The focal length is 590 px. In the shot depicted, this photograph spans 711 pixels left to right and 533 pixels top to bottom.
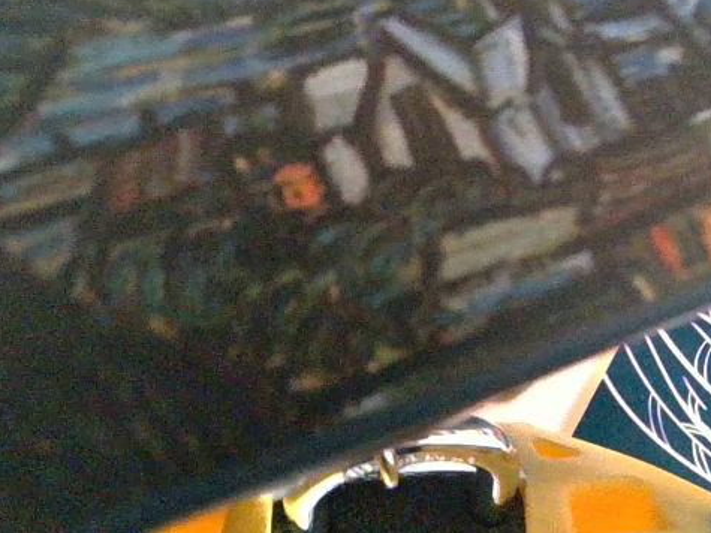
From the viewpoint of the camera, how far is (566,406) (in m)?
0.694

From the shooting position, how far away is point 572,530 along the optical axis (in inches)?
2.49

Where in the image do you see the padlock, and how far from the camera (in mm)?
[401, 496], 66 mm

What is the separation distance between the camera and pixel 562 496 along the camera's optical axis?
7.0 centimetres

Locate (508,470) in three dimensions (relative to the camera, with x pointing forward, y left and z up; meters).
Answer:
(0.073, -0.019, -0.025)

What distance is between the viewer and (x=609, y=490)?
0.069 meters

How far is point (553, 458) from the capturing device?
77mm

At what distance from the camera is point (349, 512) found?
0.217 feet

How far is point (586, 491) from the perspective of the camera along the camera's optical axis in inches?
2.75

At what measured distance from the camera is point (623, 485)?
70mm
